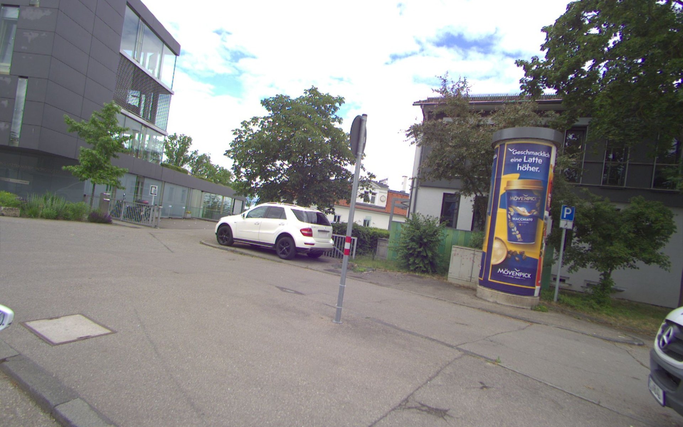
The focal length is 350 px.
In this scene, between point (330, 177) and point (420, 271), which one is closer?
point (420, 271)

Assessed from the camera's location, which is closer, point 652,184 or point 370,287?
point 370,287

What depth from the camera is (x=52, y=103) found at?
16.7 m

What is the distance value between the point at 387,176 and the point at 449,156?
117 ft

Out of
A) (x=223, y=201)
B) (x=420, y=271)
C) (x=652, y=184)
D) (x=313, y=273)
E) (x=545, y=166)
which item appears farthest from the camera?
(x=223, y=201)

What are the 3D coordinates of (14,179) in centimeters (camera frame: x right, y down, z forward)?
(-1844, -234, 1971)

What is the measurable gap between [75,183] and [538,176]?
22.8 metres

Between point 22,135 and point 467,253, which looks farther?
point 22,135

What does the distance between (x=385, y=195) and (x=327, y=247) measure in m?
34.6

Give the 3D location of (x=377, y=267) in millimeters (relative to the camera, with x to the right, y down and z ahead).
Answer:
(1228, 1516, 12419)

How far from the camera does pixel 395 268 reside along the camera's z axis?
1265 centimetres

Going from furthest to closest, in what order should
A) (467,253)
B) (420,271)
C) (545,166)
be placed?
(420,271) > (467,253) > (545,166)

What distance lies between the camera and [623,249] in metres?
10.1

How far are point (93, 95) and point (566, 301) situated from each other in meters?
23.8

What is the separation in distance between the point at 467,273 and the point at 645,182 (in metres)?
8.89

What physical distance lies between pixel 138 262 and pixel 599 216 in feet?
41.6

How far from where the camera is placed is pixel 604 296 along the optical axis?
36.8 feet

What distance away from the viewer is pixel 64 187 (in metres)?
19.7

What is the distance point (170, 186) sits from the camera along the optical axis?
2950 cm

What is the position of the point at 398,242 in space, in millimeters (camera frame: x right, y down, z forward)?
(2100, 705, 13178)

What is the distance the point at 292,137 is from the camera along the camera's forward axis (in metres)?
15.5

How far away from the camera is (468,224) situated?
16.6 meters

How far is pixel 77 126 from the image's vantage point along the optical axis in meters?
15.2
